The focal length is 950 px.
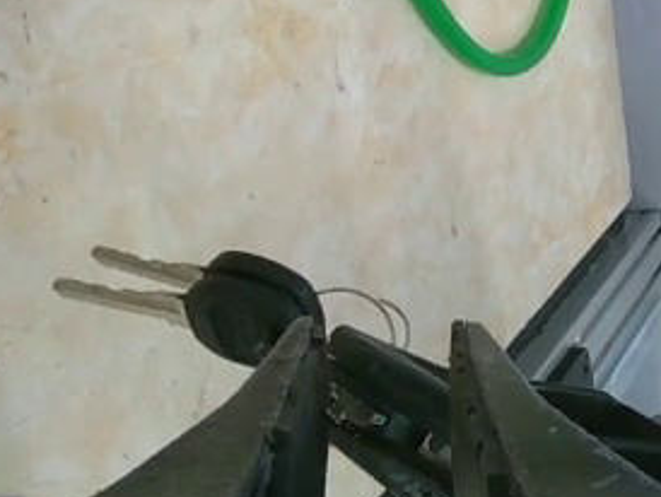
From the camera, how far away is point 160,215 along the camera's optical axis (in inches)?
12.16

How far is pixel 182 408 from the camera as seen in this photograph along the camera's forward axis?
0.320 metres

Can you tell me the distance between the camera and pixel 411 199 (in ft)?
1.439

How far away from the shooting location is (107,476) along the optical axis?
29.5 centimetres

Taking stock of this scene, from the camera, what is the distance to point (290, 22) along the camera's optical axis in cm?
36.1

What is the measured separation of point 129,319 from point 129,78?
7.5cm

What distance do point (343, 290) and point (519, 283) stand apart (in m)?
0.185

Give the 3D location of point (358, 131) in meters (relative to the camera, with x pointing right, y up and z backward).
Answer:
(0.012, 0.050, -0.402)

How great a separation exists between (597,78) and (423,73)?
0.807 ft

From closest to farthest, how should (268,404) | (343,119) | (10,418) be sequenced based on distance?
(268,404) < (10,418) < (343,119)

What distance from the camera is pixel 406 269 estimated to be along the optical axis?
439 mm

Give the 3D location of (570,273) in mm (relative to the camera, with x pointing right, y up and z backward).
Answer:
(159, -17, -615)

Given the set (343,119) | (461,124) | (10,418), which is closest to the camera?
(10,418)

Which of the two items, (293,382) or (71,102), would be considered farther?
(71,102)

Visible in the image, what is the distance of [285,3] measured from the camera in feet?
1.173

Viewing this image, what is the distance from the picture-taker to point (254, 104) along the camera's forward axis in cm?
34.5

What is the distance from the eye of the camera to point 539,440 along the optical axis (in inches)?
3.74

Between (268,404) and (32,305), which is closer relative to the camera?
(268,404)

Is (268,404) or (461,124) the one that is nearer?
(268,404)

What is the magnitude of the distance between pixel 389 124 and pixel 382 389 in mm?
268

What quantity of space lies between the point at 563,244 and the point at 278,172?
0.296 meters

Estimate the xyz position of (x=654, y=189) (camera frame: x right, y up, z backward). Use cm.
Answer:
(26.6, 4.8, -75.6)

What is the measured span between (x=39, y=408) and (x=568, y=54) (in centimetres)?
43.7
